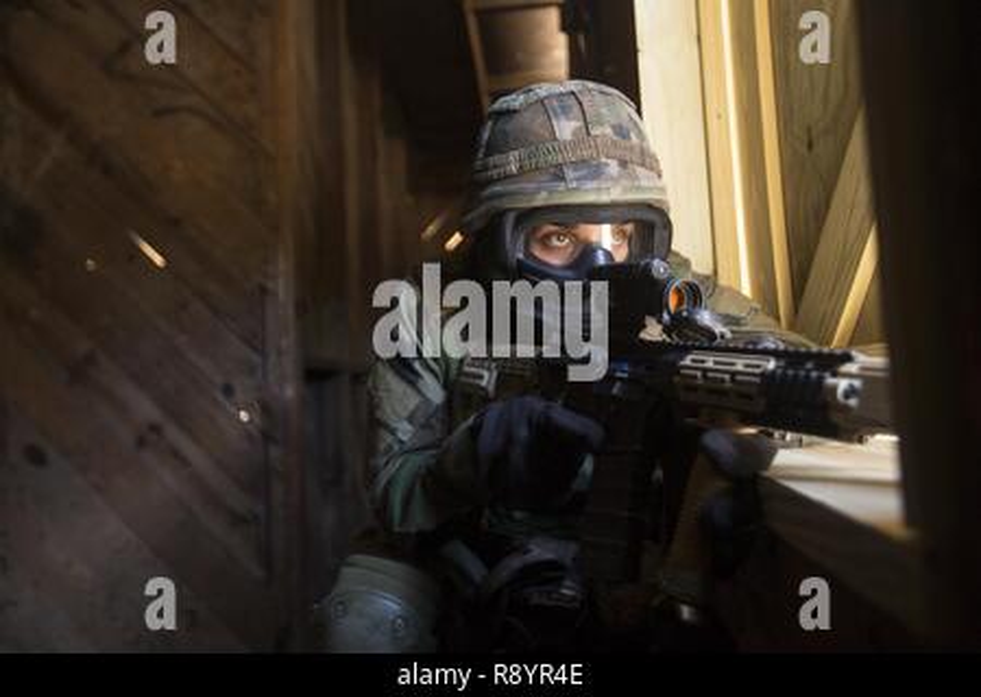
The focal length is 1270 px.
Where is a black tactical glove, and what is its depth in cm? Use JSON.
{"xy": [735, 499], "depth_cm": 142.9}
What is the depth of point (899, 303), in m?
1.080
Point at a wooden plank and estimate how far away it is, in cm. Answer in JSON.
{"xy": [842, 251], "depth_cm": 187.7}
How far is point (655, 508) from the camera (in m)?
1.700
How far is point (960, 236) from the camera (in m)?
1.062
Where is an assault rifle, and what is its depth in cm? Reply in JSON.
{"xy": [696, 397], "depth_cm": 153.4}
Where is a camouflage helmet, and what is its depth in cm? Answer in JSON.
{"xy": [561, 153], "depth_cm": 202.9}
